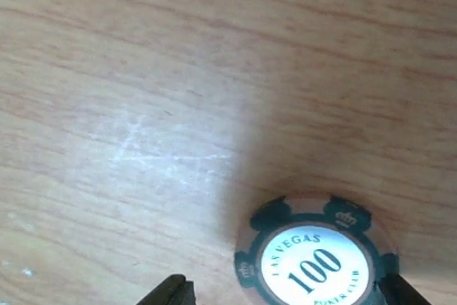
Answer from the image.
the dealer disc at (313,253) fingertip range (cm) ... 1.2
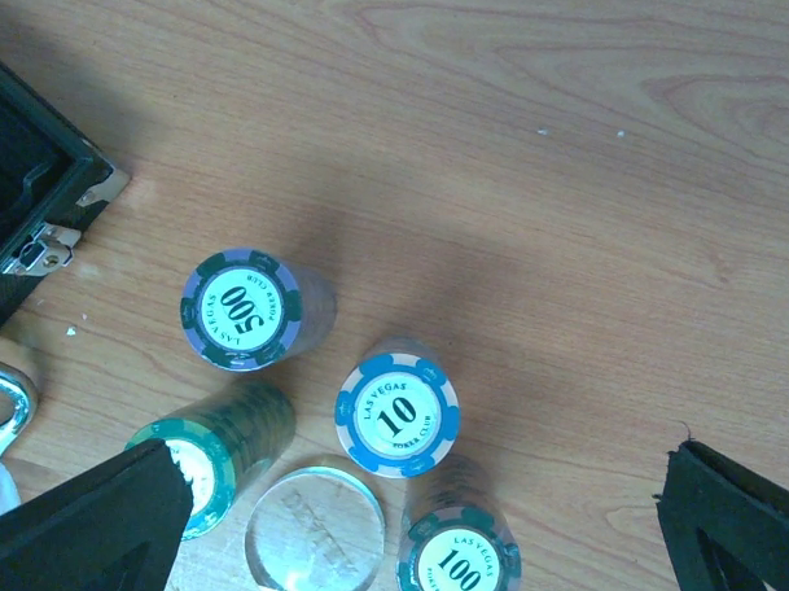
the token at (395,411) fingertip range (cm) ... 6.8
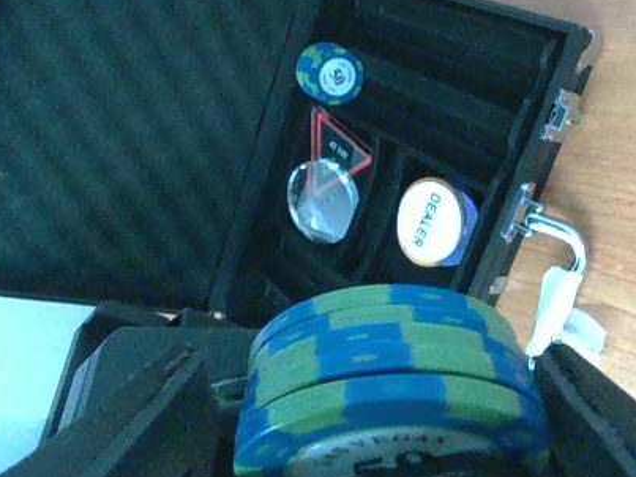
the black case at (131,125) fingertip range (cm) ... 38.0
